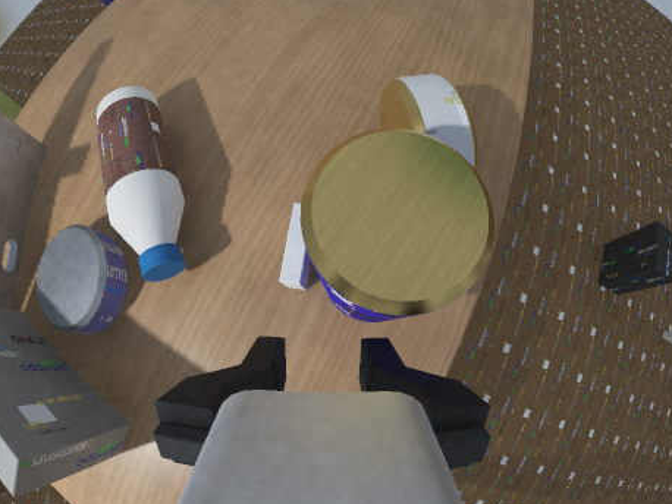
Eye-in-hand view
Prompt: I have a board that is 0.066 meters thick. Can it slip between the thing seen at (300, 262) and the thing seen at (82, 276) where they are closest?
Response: yep

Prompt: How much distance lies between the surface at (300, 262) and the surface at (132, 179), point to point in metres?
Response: 0.122

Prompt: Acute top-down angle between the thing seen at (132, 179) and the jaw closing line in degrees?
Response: 63

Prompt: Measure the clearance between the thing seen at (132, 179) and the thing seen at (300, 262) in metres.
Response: 0.065

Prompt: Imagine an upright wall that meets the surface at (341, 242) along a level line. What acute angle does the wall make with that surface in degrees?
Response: 90

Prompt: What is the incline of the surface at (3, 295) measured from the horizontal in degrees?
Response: 90

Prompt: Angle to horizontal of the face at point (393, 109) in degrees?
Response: 90

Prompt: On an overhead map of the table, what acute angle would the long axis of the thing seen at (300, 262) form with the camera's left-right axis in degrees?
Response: 82

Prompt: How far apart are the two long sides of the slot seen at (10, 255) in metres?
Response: 0.018

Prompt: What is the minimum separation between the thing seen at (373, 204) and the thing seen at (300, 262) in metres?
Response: 0.009

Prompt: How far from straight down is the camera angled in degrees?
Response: 13

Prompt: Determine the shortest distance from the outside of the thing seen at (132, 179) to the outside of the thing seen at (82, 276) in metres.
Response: 0.016

